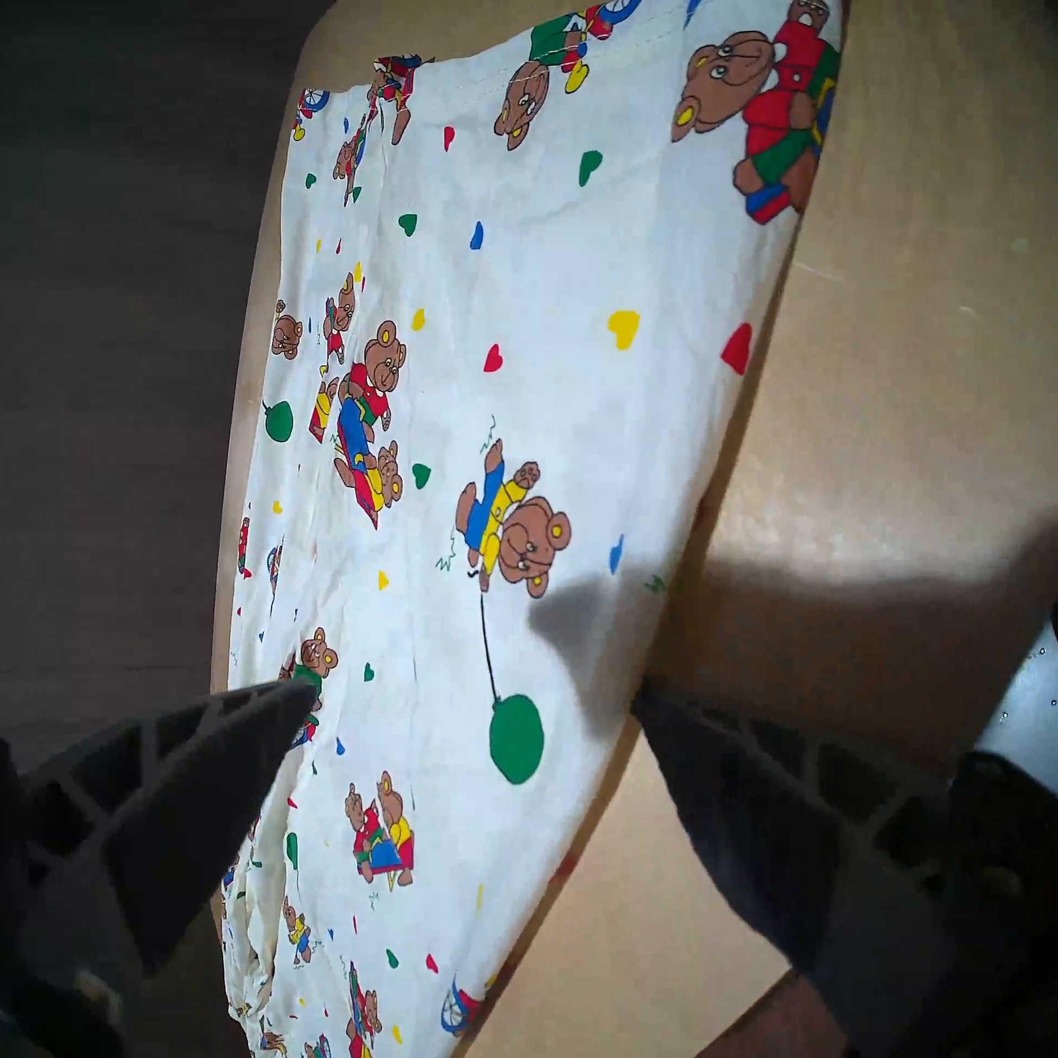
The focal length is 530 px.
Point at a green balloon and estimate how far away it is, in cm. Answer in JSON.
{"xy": [514, 732], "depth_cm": 15.6}
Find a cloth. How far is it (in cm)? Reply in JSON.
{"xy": [475, 514], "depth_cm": 17.5}
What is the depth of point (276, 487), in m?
0.363
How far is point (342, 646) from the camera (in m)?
0.260
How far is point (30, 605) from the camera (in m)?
0.951
